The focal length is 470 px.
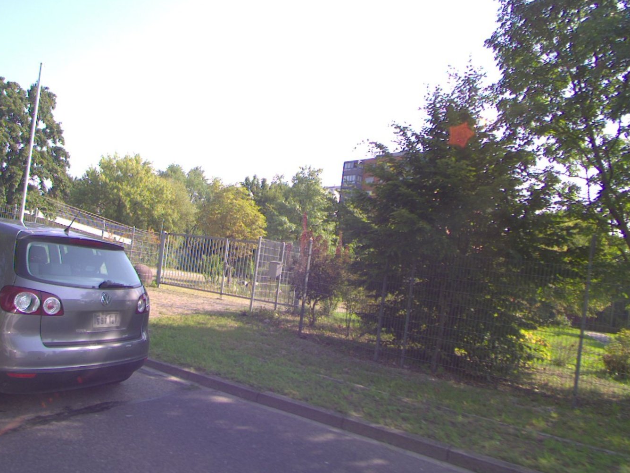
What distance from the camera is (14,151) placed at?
3210 centimetres

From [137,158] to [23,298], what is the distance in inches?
1952

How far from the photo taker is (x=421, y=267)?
28.2 ft

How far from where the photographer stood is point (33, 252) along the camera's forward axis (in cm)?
343

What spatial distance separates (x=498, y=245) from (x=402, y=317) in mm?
2075

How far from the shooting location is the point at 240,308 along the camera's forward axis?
531 inches

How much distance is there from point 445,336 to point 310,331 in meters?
4.04

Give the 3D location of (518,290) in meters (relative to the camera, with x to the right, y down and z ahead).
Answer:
(3.93, 1.02, 9.53)

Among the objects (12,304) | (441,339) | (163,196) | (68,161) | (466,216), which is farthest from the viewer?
(163,196)

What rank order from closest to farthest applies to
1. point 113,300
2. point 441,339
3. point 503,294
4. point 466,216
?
point 113,300, point 466,216, point 441,339, point 503,294

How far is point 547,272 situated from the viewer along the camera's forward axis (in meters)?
8.23

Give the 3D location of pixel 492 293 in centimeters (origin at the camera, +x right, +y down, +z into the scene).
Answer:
(321, 102, 888)

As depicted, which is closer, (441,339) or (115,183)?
(441,339)

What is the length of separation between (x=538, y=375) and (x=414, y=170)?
493 centimetres

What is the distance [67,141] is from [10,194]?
231 inches

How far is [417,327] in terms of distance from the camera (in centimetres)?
872

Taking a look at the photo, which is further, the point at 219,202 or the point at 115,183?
the point at 115,183

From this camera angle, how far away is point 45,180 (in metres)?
34.9

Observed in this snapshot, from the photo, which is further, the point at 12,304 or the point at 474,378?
the point at 474,378

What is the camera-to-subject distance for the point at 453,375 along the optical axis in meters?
8.25

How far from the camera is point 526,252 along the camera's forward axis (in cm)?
830

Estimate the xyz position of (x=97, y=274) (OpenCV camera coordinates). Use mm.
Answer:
(-1926, 319, 3930)

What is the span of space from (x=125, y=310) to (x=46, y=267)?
0.66 meters
